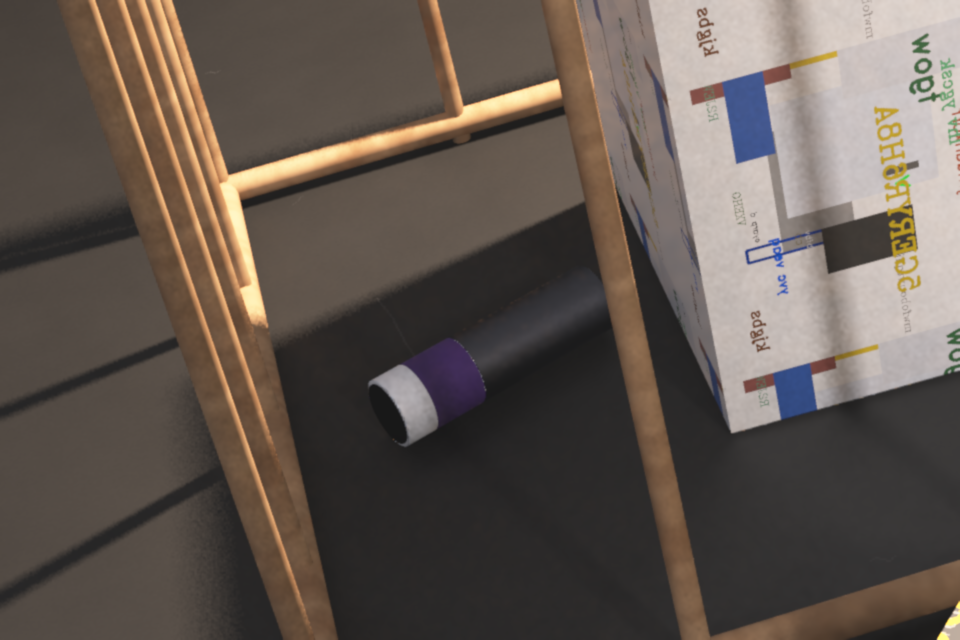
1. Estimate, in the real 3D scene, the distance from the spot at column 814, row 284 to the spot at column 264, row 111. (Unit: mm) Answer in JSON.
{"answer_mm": 211}
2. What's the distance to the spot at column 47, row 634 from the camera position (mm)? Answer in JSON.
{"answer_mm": 380}
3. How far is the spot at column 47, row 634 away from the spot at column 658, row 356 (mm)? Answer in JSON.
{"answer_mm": 127}
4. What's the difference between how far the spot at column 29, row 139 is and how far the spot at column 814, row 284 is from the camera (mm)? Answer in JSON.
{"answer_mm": 188}
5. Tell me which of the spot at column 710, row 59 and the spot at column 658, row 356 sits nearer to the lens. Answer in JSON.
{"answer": "spot at column 710, row 59"}
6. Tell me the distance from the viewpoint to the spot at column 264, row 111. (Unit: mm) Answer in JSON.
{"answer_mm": 542}
